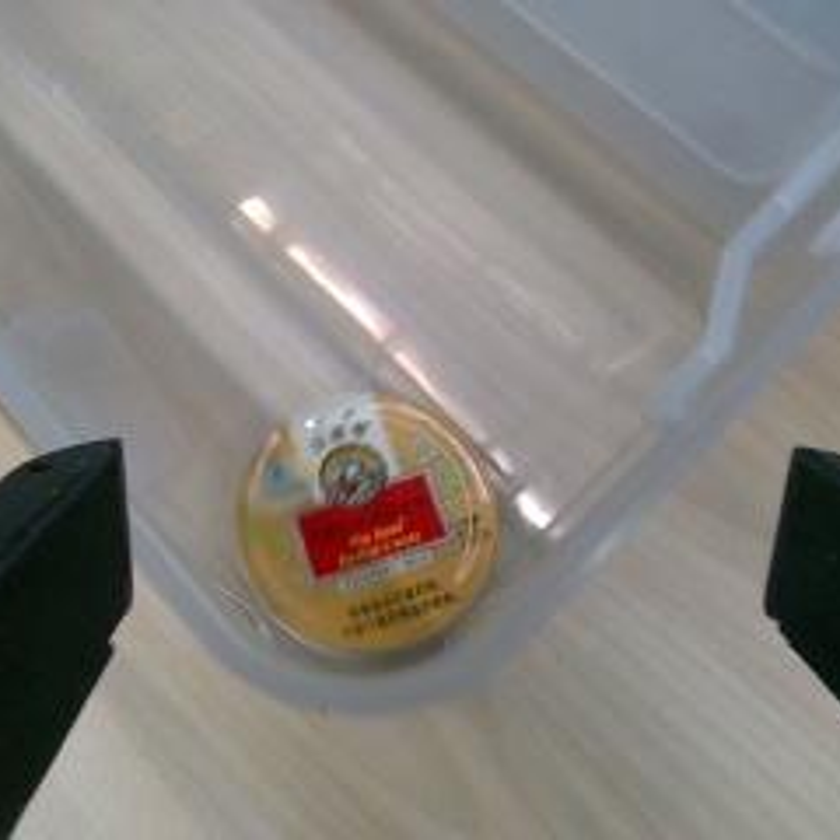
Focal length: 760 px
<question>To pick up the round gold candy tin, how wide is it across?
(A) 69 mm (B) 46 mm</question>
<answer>A</answer>
